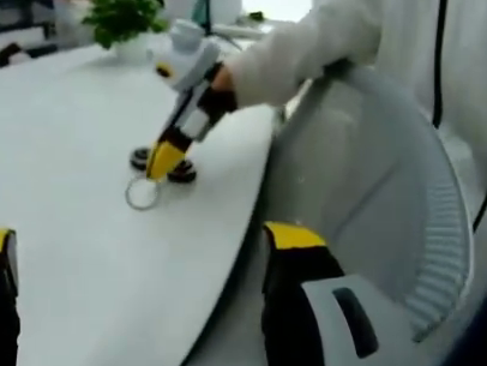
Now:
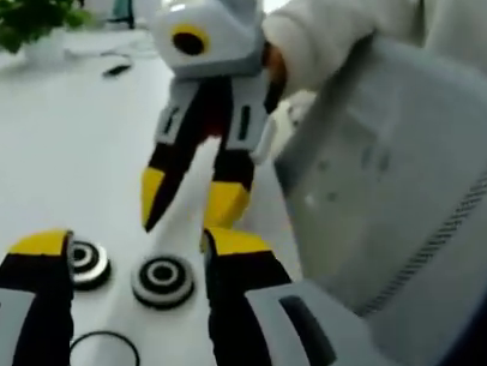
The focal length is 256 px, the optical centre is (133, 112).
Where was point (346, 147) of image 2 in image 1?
[314, 130]
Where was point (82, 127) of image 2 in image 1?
[156, 105]
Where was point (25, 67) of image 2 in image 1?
[113, 62]
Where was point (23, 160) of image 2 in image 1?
[117, 118]
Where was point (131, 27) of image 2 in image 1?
[208, 32]
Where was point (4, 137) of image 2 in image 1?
[103, 106]
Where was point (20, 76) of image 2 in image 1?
[111, 68]
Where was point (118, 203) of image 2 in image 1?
hidden
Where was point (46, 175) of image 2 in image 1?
[131, 127]
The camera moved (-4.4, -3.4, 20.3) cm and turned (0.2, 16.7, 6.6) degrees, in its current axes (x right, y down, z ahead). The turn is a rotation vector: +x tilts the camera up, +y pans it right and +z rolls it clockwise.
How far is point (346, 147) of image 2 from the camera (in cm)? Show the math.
Same point in image 1: (314, 130)
Lens distortion: too large to triangulate
Depth ≈ 20.0 cm
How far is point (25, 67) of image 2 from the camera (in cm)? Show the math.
Same point in image 1: (113, 62)
Lens distortion: too large to triangulate
Depth ≈ 82.3 cm
